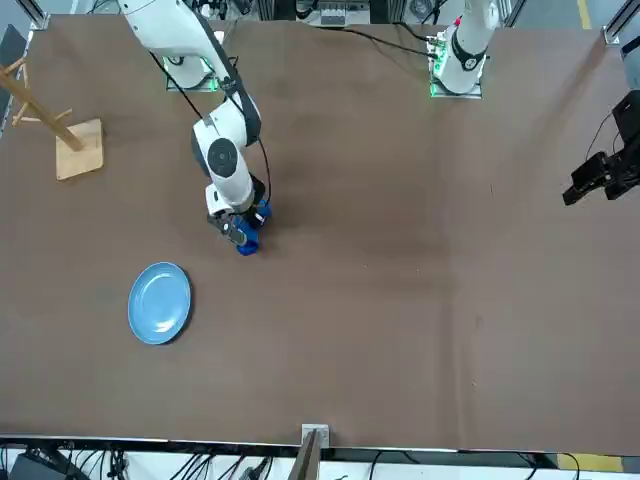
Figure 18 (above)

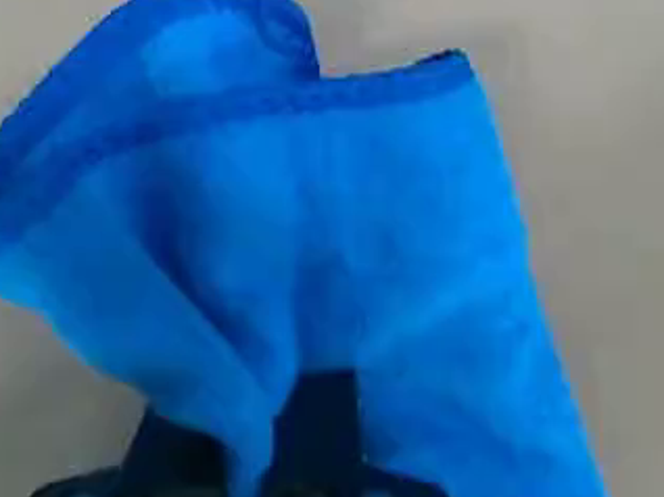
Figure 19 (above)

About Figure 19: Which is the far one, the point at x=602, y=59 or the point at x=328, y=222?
the point at x=602, y=59
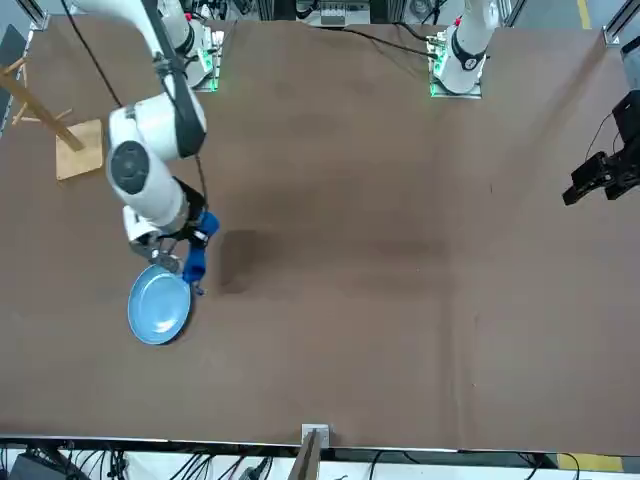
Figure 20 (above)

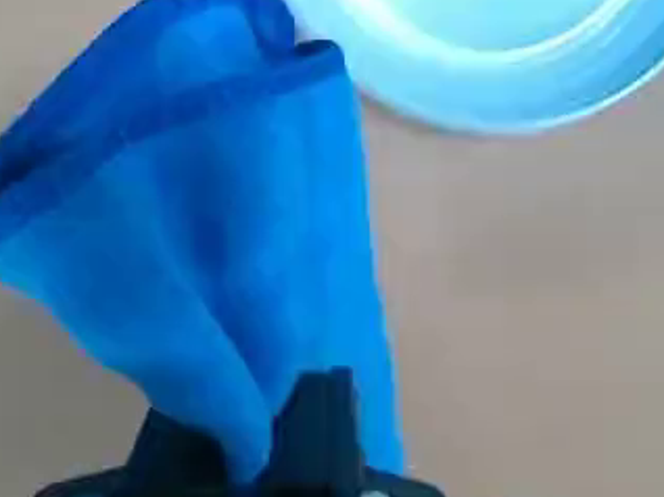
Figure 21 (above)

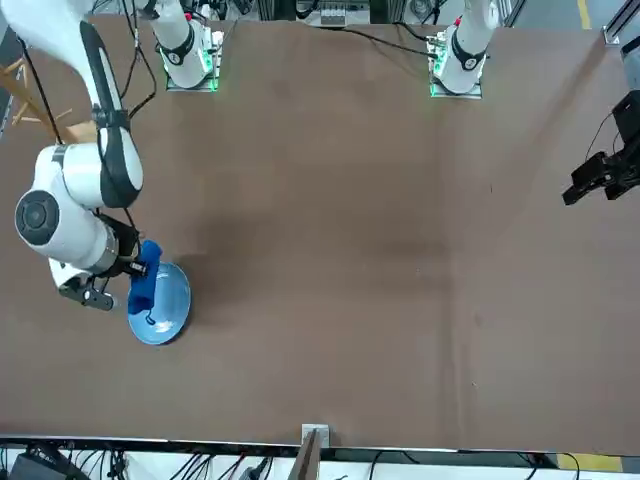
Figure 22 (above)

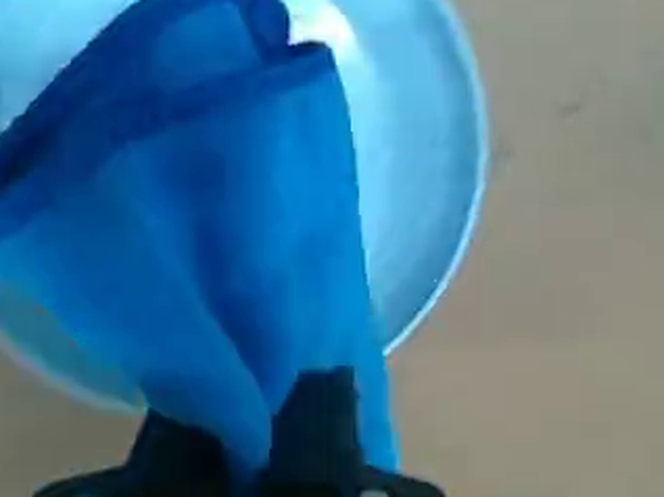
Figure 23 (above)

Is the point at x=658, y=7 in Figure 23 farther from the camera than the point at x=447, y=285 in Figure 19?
yes
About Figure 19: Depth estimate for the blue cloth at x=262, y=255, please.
13.6 centimetres
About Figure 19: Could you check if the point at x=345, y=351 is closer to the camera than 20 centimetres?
yes
